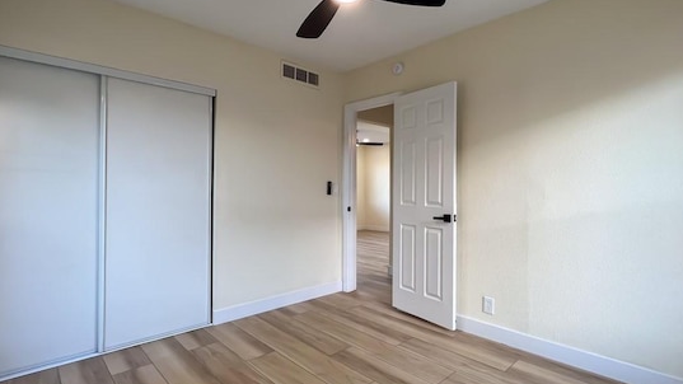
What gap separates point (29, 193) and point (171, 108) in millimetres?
1047

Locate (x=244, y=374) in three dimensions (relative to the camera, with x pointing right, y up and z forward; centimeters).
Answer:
(-61, -117, 218)

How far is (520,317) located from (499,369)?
0.46m

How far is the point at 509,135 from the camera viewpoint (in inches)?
96.8

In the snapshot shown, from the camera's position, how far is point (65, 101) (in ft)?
7.52

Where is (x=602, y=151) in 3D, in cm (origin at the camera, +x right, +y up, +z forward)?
(167, 26, 203)

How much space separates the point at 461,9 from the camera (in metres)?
2.38

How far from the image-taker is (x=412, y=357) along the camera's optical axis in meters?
2.34

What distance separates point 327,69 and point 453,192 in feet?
6.60

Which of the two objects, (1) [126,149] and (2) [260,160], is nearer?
(1) [126,149]

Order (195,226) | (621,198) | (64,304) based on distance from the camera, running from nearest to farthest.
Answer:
(621,198) < (64,304) < (195,226)

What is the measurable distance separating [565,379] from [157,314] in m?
2.93

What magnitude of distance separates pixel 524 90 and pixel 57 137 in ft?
10.7

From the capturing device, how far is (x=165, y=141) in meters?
2.68

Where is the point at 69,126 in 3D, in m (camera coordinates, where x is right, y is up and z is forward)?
(-1.83, 0.45, 2.30)

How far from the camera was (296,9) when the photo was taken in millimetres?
2472

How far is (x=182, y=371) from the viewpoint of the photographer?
2218 millimetres

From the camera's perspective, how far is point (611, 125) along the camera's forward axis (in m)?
1.99

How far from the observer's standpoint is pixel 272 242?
3.32m

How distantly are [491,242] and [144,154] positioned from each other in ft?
9.11

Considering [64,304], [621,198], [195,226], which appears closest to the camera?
[621,198]

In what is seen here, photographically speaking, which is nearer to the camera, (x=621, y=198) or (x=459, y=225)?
(x=621, y=198)

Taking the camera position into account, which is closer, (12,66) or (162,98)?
(12,66)
